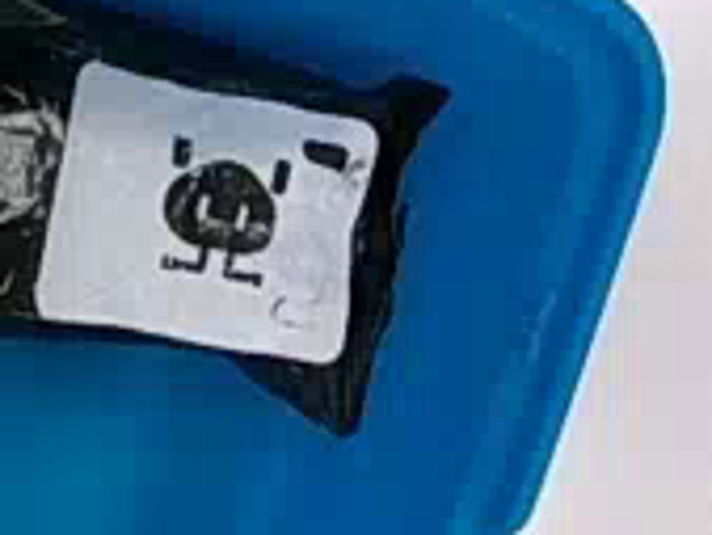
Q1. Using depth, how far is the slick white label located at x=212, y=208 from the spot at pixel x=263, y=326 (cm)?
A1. 2.8 centimeters

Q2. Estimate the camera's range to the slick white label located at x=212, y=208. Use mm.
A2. 191 millimeters

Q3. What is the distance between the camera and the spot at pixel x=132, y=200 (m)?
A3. 0.184 meters

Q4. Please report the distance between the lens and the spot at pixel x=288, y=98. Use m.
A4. 0.196 meters

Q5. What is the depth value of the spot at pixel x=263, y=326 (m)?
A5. 0.200 meters

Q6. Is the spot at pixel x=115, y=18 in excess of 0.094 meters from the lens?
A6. yes

